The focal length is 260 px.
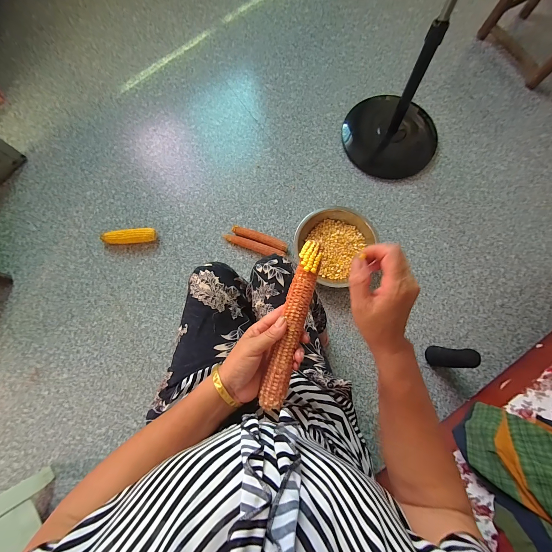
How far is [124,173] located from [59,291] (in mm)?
499

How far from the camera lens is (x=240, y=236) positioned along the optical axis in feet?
3.096

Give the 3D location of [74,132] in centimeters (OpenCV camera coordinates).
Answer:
(-84.5, -60.2, 109.7)

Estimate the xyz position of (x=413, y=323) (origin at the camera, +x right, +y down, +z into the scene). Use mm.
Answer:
(472, 164, 897)

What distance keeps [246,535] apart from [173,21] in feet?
5.893

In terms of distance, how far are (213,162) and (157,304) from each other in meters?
0.588

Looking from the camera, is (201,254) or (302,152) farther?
(302,152)

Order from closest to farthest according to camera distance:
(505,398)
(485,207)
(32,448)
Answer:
(505,398) → (32,448) → (485,207)

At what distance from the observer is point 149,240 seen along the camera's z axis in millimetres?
937

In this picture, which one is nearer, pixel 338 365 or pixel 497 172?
pixel 338 365

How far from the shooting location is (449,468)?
282mm

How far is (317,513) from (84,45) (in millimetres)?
1851

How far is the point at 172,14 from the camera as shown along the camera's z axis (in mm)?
1244

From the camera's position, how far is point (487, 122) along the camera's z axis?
1.097m

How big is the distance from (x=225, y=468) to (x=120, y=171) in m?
1.140

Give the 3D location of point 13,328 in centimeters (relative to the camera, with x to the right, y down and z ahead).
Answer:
(-88.0, 17.7, 87.8)

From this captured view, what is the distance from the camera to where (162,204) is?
100.1 cm

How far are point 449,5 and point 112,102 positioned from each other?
1231 millimetres

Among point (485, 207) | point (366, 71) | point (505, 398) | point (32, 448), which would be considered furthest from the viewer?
point (366, 71)

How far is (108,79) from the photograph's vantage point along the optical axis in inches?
45.45

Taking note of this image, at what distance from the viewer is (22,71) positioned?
3.883 feet

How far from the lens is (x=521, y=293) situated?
92.4 cm

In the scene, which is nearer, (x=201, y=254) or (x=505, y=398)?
(x=505, y=398)
